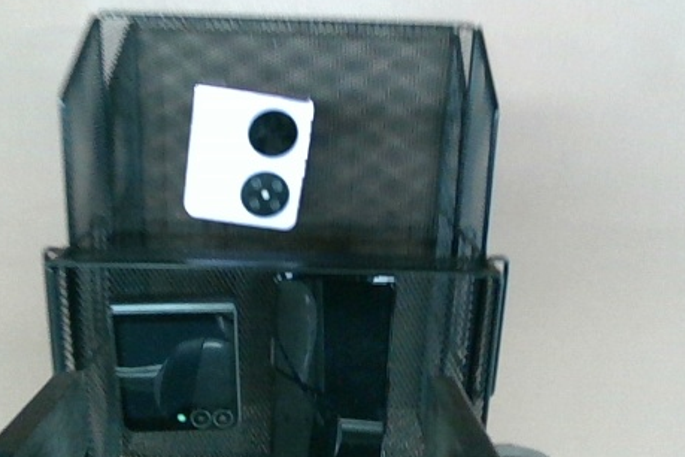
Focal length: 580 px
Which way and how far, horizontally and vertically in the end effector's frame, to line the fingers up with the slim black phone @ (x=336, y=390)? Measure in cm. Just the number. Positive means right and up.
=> (4, -9)
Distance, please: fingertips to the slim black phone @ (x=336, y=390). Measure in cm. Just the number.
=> 21
